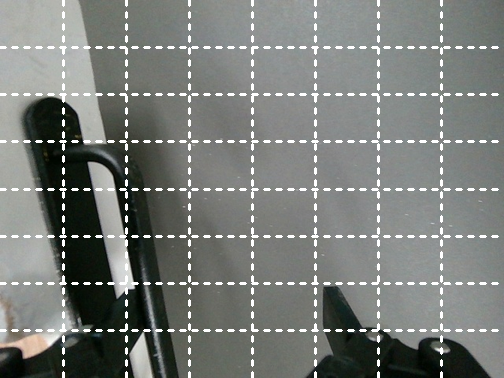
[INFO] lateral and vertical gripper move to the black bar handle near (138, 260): 1.6 in left / 1.4 in up
